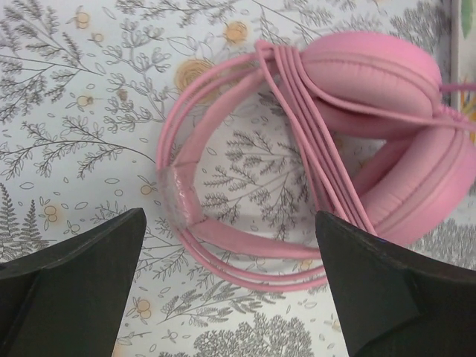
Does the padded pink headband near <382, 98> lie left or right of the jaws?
right
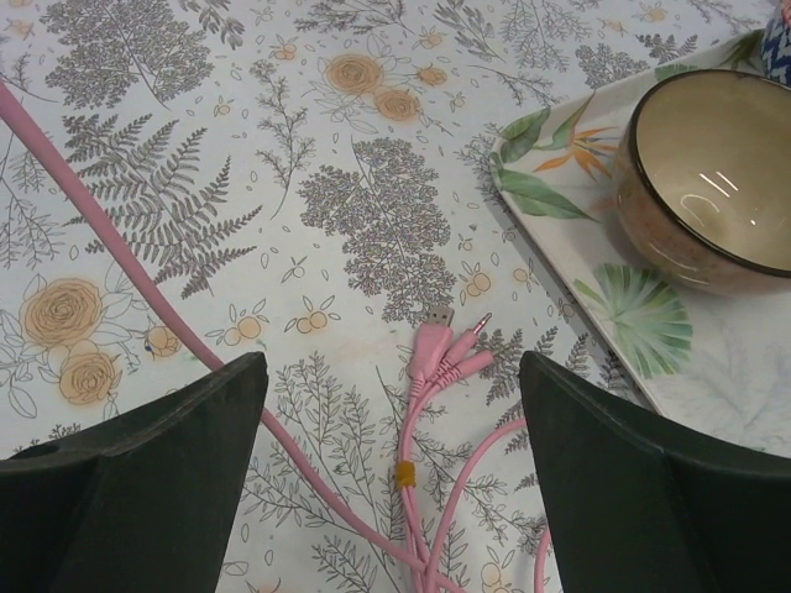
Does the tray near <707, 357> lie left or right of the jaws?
right
